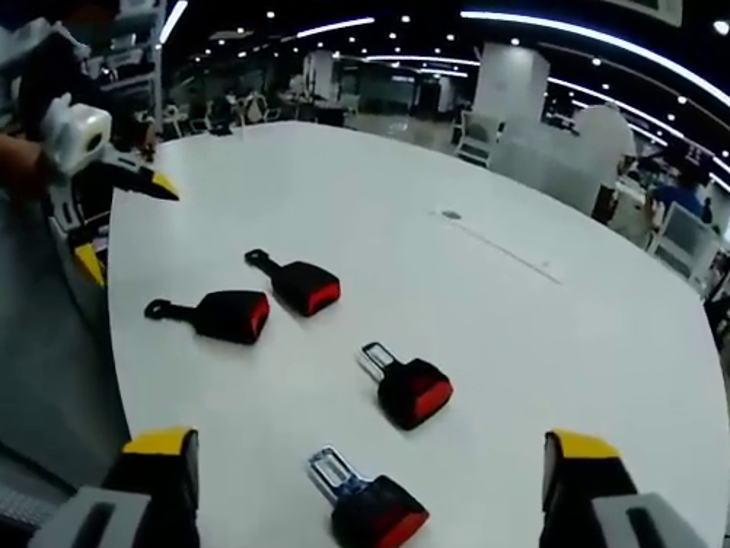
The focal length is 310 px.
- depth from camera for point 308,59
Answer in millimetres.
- 4551 mm
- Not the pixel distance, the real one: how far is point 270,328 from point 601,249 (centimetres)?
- 77.6 cm
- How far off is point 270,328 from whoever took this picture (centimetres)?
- 29.7 cm
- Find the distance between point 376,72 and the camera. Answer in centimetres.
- 468.5 cm
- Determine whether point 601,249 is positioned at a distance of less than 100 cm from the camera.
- yes
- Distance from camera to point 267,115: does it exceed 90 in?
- yes
